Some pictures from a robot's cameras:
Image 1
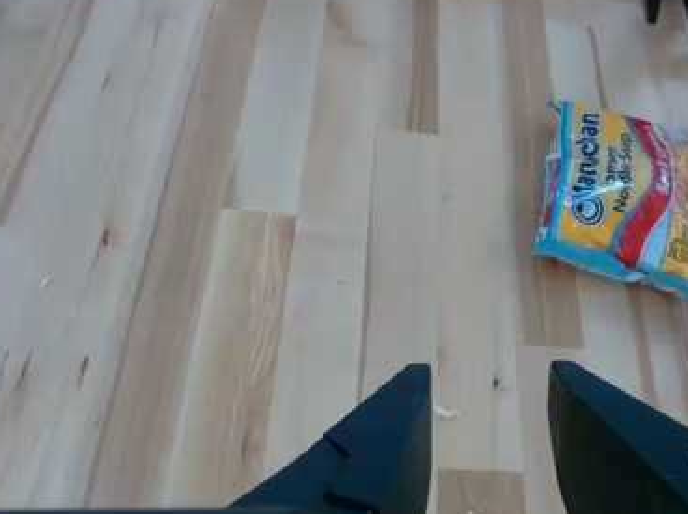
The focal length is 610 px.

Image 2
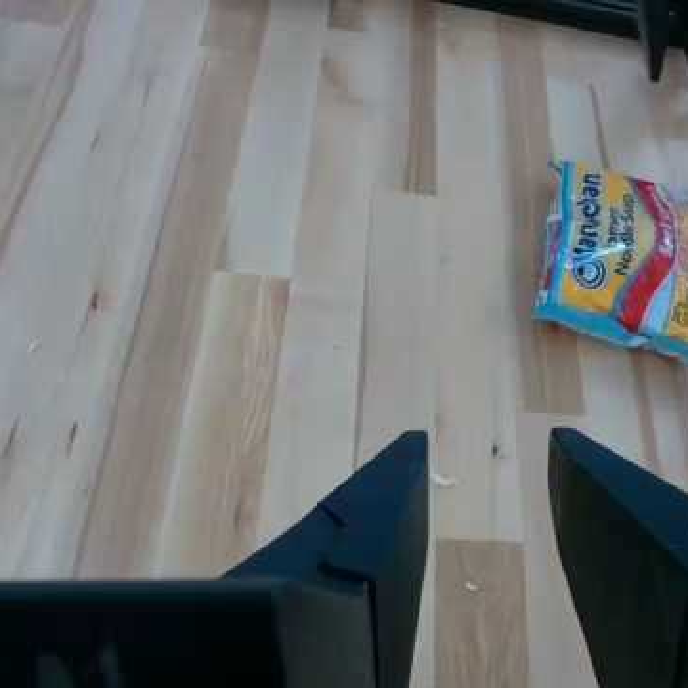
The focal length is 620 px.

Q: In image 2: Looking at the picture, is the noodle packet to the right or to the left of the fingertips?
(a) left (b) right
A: b
